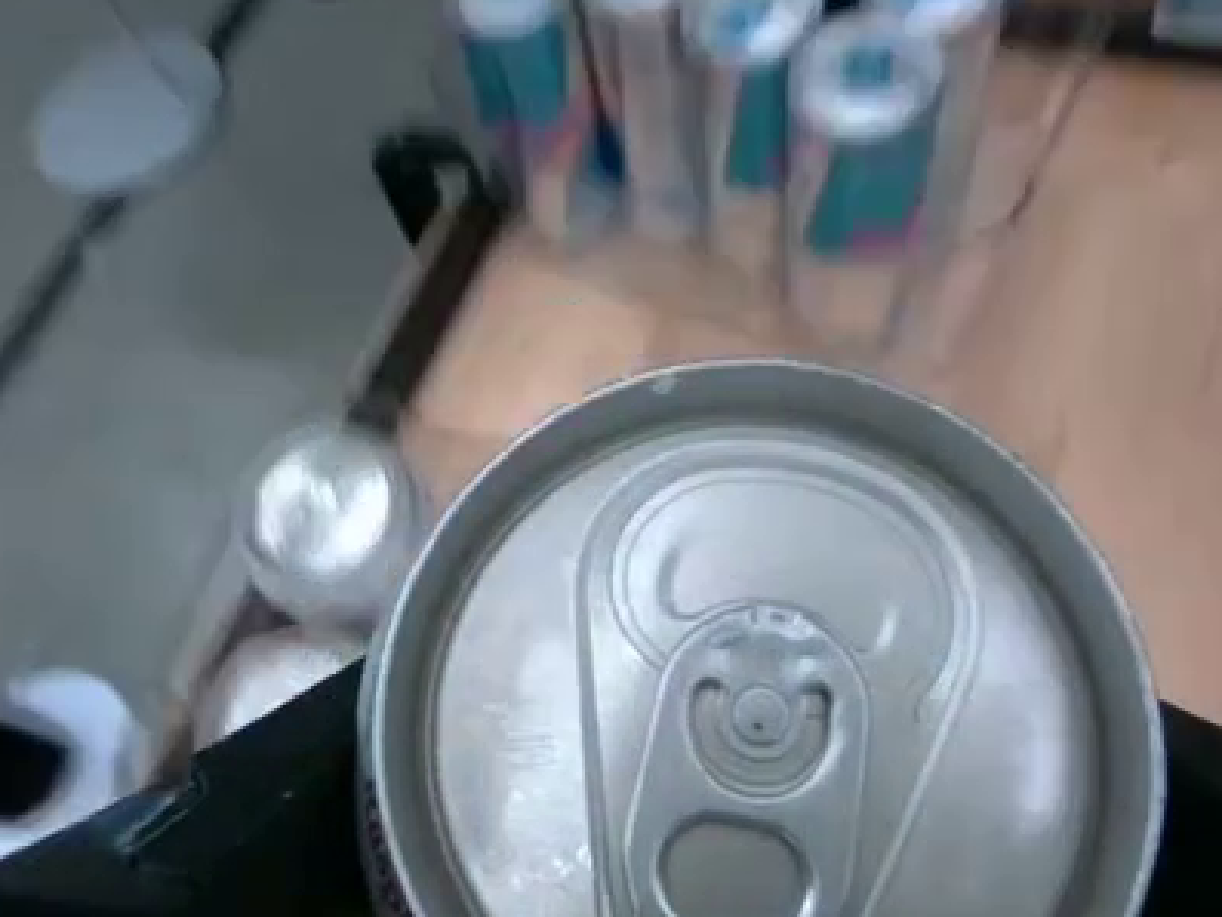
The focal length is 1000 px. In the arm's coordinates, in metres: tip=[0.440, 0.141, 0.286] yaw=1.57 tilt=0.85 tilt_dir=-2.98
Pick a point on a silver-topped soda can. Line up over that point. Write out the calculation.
Silver-topped soda can: pixel (764, 715)
Going straight down, the gripper lands at: (682, 699)
Offset right in the picture ≈ 0.009 m
Offset up in the picture ≈ -0.011 m
Picture right, in the arm's axes = (cos(yaw), sin(yaw)) = (cos(1.57), sin(1.57)) = (0.001, 1.000)
Picture up, in the arm's axes = (-sin(yaw), cos(yaw)) = (-1.000, 0.001)
Move = offset right * picture right + offset up * picture up = 0.009 * (0.001, 1.000) + (-0.011) * (-1.000, 0.001) = (0.011, 0.009) m
Goal = tip + move = (0.440, 0.141) + (0.011, 0.009) = (0.451, 0.150) m
Length of the move = sqrt(0.011^2 + 0.009^2) = 0.014 m
Lined up to begin with (within 0.02 m)? 0.014 < 0.02, so yes
